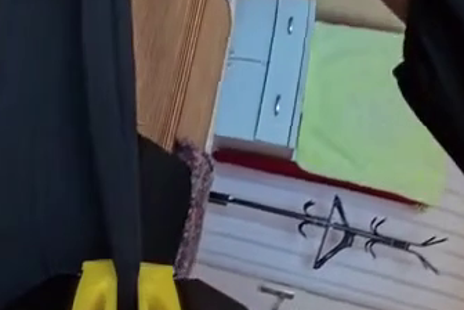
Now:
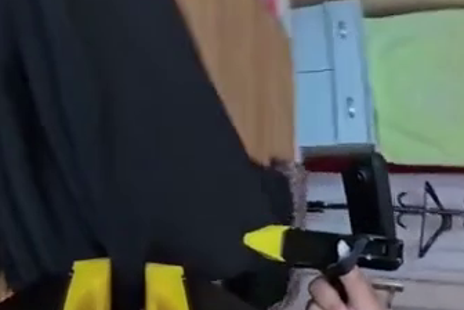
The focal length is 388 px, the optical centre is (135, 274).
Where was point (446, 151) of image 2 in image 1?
[363, 171]
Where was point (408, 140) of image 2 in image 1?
[327, 151]
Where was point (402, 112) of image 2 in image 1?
[329, 123]
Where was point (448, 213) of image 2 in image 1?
[351, 231]
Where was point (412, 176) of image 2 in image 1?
[323, 187]
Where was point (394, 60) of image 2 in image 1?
[334, 69]
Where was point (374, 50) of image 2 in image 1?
[316, 55]
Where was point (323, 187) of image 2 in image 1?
[230, 180]
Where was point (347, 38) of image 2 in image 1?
[292, 35]
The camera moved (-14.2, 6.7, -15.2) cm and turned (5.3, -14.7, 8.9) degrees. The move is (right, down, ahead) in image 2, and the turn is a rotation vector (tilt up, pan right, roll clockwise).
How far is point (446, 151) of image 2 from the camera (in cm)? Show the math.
Same point in image 1: (363, 171)
Lens distortion: too large to triangulate
Depth ~ 223.1 cm
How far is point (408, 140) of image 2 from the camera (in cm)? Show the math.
Same point in image 1: (327, 151)
Lens distortion: too large to triangulate
Depth ~ 238.4 cm
